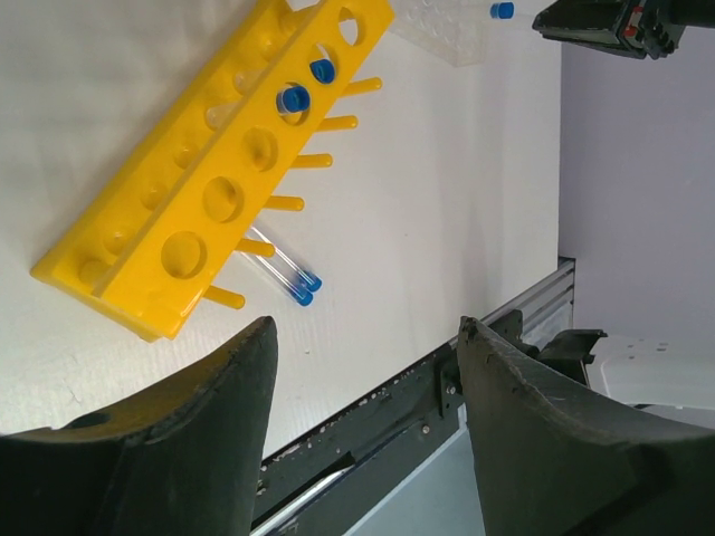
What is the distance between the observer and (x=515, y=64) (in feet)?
1.909

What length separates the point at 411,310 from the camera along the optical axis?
492 mm

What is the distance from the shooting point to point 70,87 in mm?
253

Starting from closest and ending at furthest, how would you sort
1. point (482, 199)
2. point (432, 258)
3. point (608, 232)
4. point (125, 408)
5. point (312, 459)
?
point (125, 408), point (312, 459), point (432, 258), point (482, 199), point (608, 232)

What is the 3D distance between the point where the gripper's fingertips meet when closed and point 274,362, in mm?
30

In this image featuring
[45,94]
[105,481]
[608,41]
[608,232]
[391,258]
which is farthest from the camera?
[608,232]

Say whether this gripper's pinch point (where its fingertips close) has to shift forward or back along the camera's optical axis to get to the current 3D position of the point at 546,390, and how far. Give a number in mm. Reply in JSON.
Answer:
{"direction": "back", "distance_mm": 63}

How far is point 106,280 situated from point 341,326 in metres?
0.245

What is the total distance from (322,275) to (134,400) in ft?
1.022

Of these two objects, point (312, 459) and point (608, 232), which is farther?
point (608, 232)

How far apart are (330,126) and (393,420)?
12.43 inches

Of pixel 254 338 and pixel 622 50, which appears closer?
pixel 254 338

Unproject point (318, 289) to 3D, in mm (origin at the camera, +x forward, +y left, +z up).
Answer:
(397, 31, -18)

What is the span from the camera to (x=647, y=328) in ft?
2.468

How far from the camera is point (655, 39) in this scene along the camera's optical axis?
1.129ft

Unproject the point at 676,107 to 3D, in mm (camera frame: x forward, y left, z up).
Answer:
(641, -439, 220)

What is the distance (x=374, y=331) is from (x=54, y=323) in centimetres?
26.6

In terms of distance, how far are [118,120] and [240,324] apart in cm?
15.3

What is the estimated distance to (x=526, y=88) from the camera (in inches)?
23.99

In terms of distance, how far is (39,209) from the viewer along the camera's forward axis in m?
0.251

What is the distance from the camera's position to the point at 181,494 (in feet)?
0.240

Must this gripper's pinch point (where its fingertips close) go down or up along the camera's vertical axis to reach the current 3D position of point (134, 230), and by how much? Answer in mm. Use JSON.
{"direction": "up", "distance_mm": 39}

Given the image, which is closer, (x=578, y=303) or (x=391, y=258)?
(x=391, y=258)

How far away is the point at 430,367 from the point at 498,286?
0.164 metres

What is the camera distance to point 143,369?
0.986ft

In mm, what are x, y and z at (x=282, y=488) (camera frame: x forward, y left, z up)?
(394, 62, -181)

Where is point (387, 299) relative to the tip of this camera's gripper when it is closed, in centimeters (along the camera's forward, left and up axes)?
(31.3, -2.6, -1.2)
